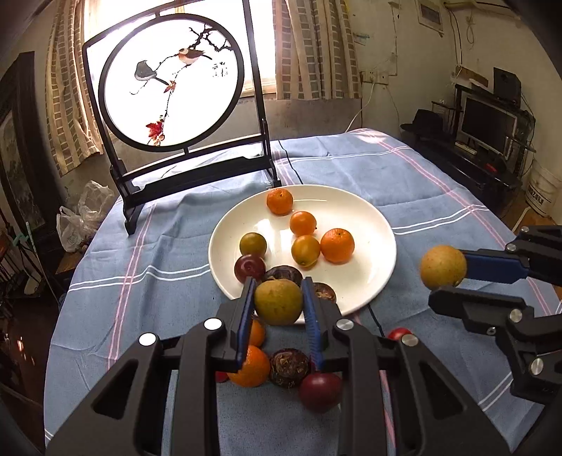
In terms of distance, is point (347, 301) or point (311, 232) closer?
point (347, 301)

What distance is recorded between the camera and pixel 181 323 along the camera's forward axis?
23.1 cm

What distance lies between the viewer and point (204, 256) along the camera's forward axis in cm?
31.9

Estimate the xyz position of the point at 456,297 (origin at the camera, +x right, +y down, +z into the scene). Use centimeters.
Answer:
(8.3, 3.1, 7.1)

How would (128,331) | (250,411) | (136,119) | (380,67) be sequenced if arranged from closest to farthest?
(250,411)
(128,331)
(136,119)
(380,67)

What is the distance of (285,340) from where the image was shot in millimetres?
212

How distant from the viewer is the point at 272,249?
31.0 centimetres

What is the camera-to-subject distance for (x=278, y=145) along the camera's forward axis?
63.1 centimetres

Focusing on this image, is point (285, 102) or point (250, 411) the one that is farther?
point (285, 102)

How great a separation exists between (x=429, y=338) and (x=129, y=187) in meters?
0.609

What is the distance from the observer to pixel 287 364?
0.174 metres

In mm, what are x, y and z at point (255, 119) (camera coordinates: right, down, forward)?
(-117, -582, 1015)

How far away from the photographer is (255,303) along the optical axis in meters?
0.104

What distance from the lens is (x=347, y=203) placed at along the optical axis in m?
0.344

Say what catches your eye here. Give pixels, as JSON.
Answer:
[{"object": "blown-out window", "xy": [260, 46]}]

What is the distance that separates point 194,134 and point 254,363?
0.411 m

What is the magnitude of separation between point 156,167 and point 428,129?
1.305 m

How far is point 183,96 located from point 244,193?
0.802 feet
